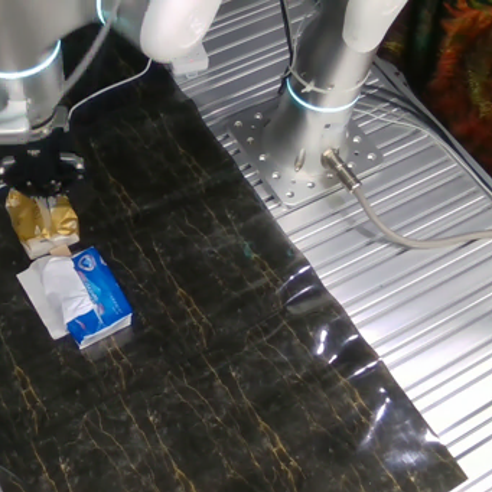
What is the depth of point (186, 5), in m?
0.615
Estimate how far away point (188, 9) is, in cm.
61.9
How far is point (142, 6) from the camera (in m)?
0.618
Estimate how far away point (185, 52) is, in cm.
66.9
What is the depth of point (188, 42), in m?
0.657
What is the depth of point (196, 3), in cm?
62.3
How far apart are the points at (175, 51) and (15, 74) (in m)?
0.168
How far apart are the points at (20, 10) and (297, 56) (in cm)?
57.2
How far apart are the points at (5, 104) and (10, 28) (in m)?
0.113
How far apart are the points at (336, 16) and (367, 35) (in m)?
0.054
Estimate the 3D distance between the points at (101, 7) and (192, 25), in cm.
9.1
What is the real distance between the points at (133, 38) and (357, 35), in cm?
44.1
